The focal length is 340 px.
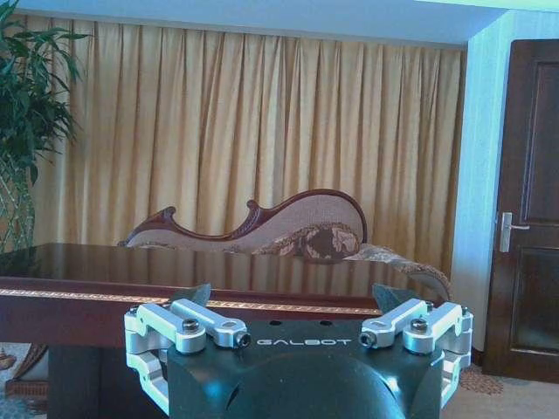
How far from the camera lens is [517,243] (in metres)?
2.034

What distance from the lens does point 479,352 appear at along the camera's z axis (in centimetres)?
216.3

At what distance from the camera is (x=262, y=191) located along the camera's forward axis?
2893 millimetres

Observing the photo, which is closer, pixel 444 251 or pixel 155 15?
pixel 155 15

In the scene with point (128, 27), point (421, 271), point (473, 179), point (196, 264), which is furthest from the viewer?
point (128, 27)

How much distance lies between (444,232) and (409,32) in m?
1.672

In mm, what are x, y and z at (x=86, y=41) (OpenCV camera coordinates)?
(-1560, -1403, 2779)

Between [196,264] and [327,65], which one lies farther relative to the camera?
[327,65]

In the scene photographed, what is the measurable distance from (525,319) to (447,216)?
1140 millimetres

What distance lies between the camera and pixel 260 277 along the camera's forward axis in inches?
35.08

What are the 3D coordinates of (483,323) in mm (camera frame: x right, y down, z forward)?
(1316, 709, 2152)

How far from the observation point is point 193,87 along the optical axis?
2837 millimetres

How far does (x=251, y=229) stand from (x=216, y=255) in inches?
50.22

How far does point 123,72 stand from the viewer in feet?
9.242

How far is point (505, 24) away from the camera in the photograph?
2157 mm

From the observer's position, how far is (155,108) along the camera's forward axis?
284.7cm

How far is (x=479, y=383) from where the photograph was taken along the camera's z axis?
1.979 meters

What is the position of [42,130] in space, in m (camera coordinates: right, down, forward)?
(-1.557, -0.544, 2.255)

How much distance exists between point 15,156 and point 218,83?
156.3 centimetres

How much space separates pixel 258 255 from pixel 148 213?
2.013m

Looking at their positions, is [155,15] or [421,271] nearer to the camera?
[421,271]

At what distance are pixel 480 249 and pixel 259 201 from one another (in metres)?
1.652

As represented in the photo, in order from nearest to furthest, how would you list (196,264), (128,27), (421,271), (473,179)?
1. (196,264)
2. (421,271)
3. (473,179)
4. (128,27)
